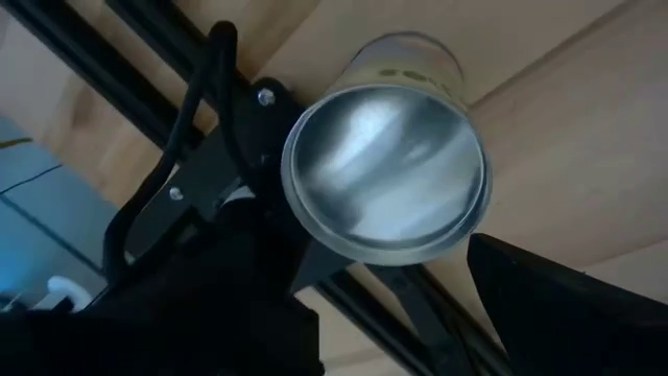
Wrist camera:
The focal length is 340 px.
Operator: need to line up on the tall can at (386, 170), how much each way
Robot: Translate 0.3 inches to the right and 0.9 inches up.
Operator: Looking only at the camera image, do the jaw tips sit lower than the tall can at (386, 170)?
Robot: Yes.
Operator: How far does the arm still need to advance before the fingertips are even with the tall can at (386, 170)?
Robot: Roughly 0.5 inches.
